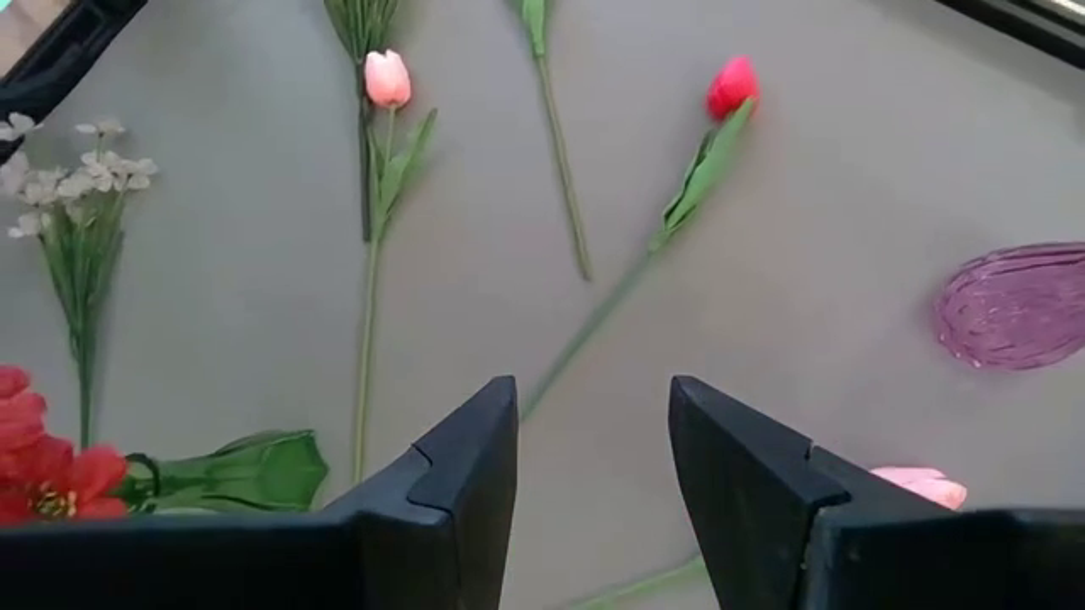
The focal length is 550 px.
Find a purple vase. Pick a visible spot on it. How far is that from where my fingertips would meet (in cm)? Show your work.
Where the fingertips would meet: at (605, 398), depth ≈ 10.9 cm
Purple vase: at (1014, 305), depth ≈ 28.1 cm
Ahead = object depth - fingertip depth = 28.1 - 10.9 = 17.2 cm
Right of the fingertips ≈ 22.8 cm
Down from the fingertips ≈ -1.8 cm
Total distance = √(ahead² + right² + down²) = √(17.2² + 22.8² + (-1.8)²) = 28.6 cm
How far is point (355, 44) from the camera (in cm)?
46.8
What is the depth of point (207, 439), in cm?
43.0
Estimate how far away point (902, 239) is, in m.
0.352
